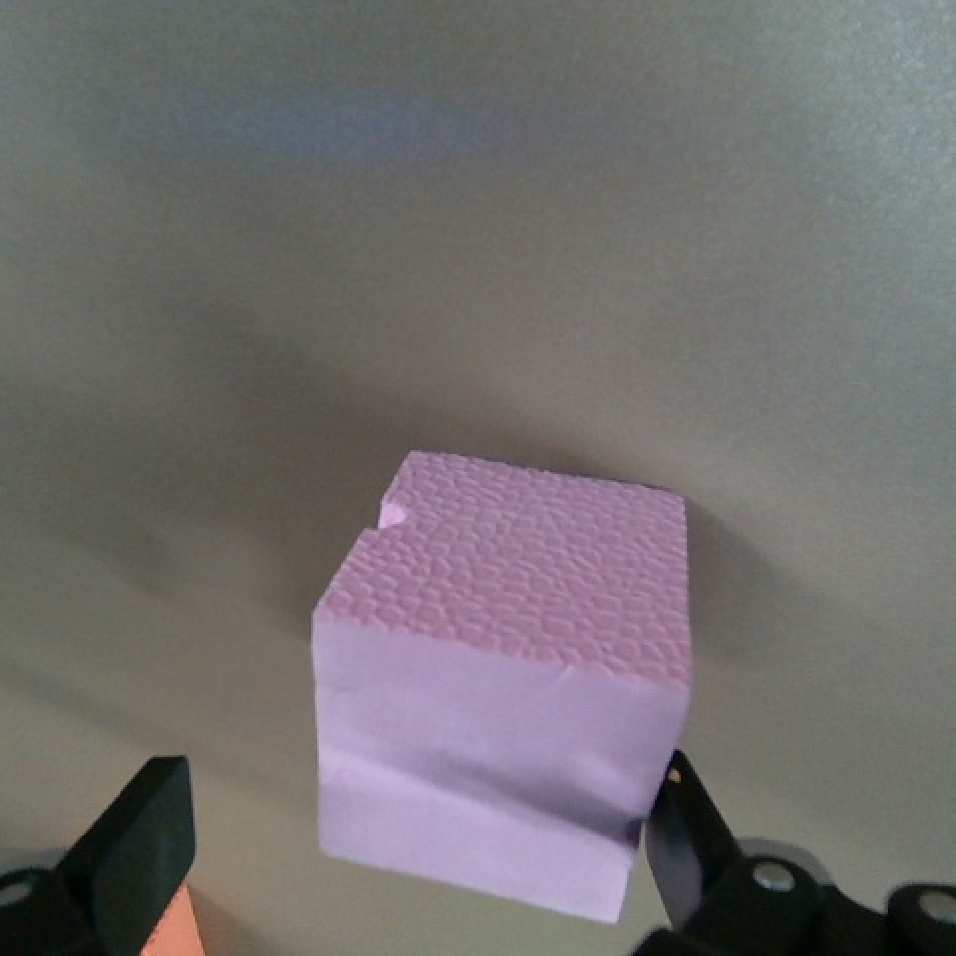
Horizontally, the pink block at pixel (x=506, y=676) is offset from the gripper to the right.
